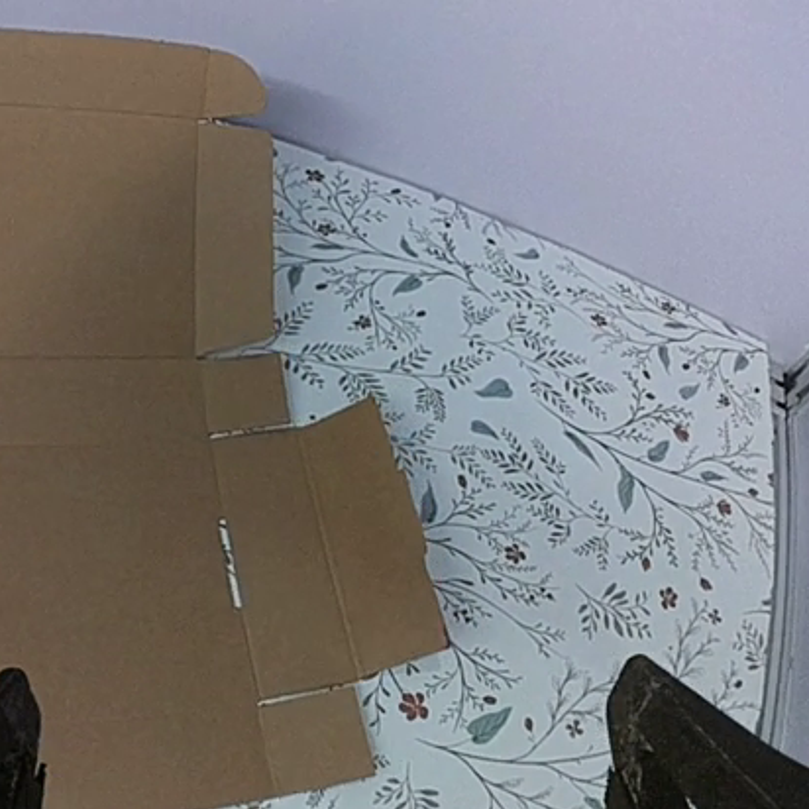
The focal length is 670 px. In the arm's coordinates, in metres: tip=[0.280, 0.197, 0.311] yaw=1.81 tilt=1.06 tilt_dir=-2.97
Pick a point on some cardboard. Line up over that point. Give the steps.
Cardboard: pixel (44, 230)
Spot straight below the gripper: (260, 766)
Offset right in the picture: about -0.163 m
Offset up in the picture: about 0.319 m
Picture right, in the arm's axes = (cos(yaw), sin(yaw)) = (cos(1.81), sin(1.81)) = (-0.237, 0.972)
Picture up, in the arm's axes = (-sin(yaw), cos(yaw)) = (-0.972, -0.237)
Move = offset right * picture right + offset up * picture up = -0.163 * (-0.237, 0.972) + 0.319 * (-0.972, -0.237) = (-0.271, -0.234) m
Target = tip + move = (0.280, 0.197) + (-0.271, -0.234) = (0.009, -0.037) m
Distance to move = sqrt((-0.271)^2 + (-0.234)^2) = 0.358 m
Lined up to begin with (within 0.02 m)? 0.358 >= 0.02, so no
